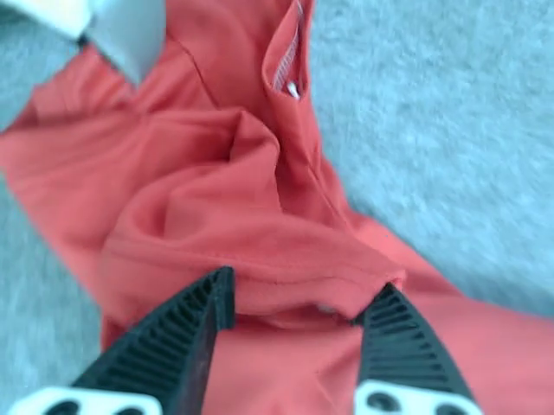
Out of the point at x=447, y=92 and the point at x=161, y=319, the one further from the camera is the point at x=447, y=92.
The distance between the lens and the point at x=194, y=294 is 11cm.
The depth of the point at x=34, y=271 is 19cm.
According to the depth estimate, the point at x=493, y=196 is 21cm from the camera.
